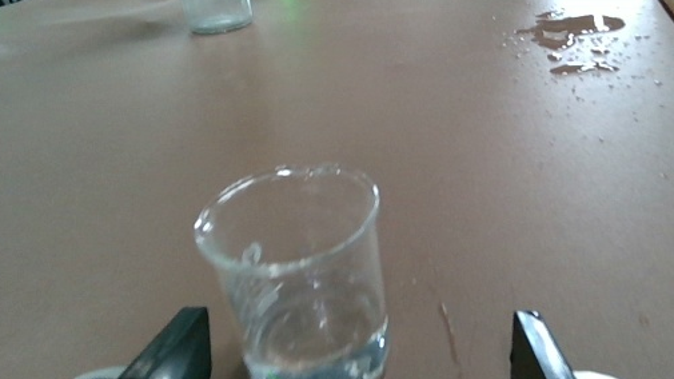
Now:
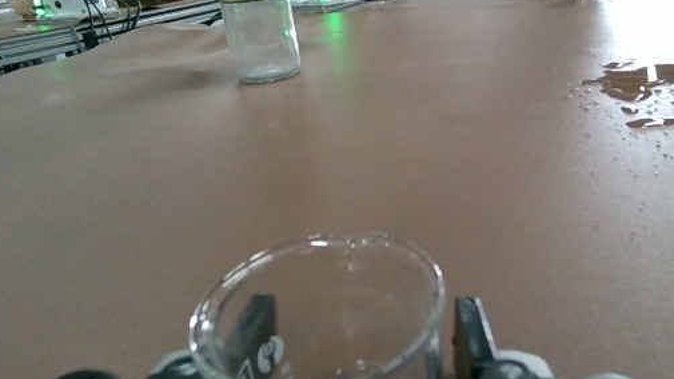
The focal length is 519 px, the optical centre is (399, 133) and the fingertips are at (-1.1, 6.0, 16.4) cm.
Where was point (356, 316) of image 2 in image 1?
[316, 229]
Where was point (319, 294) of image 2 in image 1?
[287, 213]
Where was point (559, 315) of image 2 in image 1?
[478, 229]
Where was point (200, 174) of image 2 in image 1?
[165, 123]
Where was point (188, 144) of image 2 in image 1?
[149, 95]
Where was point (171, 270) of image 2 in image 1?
[149, 210]
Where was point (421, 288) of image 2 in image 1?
[362, 201]
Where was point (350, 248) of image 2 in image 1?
[309, 176]
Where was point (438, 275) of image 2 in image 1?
[375, 192]
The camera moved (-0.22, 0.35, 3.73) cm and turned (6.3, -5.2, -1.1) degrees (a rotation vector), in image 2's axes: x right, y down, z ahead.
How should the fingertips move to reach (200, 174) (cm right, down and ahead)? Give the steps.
Same point in image 1: (165, 123)
Lens distortion: small, but there's too little parallax to triangulate reliably
Depth by eye ≈ 32.0 cm
Right of the camera = (x − centre x) × depth / focal length = (200 − 399) × 32.0 / 519 = -12.3 cm
Down from the camera = (y − centre y) × depth / focal length = (174 − 133) × 32.0 / 519 = 2.5 cm
From the fingertips = (right, down, depth) − fingertips = (-12.3, 2.5, 32.0) − (-1.1, 6.0, 16.4) = (-11.2, -3.5, 15.6) cm
Would the fingertips close on that exact spot? no
